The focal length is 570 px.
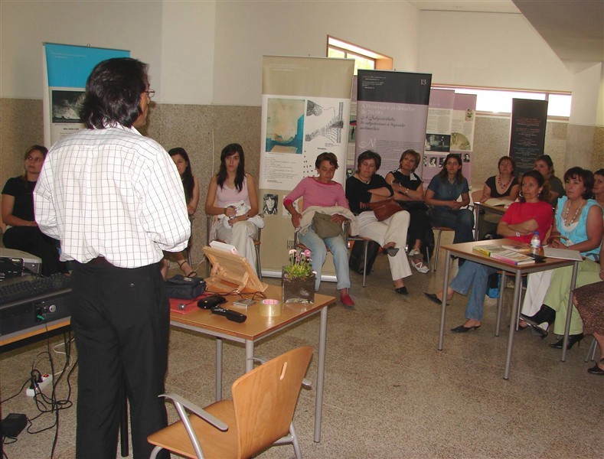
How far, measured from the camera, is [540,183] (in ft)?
15.6

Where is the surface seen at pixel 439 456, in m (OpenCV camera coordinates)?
(0.68, 1.12, 2.81)

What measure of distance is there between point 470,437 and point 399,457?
47cm

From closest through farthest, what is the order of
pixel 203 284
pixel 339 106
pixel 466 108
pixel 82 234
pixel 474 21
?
1. pixel 82 234
2. pixel 203 284
3. pixel 339 106
4. pixel 466 108
5. pixel 474 21

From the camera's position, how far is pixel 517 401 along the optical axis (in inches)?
135

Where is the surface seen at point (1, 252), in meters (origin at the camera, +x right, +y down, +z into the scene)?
(-1.62, 0.13, 3.05)

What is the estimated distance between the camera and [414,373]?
3775mm

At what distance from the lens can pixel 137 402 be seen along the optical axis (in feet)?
6.90

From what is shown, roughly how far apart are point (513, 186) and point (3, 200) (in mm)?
5361

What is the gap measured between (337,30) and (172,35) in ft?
11.2

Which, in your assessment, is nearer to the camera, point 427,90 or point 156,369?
point 156,369

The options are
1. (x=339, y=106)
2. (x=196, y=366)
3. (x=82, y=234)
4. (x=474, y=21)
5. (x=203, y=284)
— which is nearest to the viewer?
(x=82, y=234)

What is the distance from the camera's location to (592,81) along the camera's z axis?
900 cm

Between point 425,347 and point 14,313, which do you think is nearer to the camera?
point 14,313

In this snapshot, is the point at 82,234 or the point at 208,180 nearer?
the point at 82,234

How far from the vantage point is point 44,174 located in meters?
2.07

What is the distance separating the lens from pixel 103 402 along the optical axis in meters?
2.11

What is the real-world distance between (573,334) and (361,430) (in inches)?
85.4

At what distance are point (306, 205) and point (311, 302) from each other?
2.88 m

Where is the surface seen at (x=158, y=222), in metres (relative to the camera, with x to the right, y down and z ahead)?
(-0.50, -0.02, 1.96)

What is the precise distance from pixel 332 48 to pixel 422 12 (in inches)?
140

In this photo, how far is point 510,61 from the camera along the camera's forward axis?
11.1 meters

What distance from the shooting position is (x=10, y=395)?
10.7 feet
